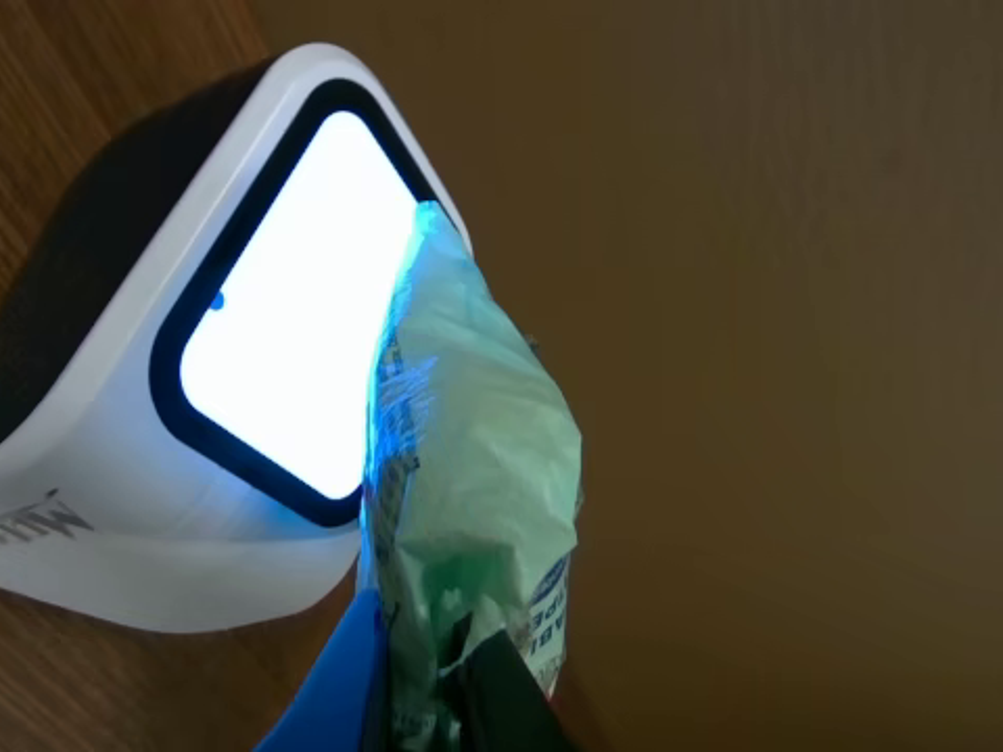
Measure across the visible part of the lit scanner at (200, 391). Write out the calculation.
Actual size ≈ 13.5 cm
Opposite edges: (67, 609), (383, 92)
Apparent size = √((383 − 67)² + (609 − 92)²) = 606 px
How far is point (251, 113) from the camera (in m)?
0.126
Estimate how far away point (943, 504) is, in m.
0.306
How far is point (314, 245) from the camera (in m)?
0.142
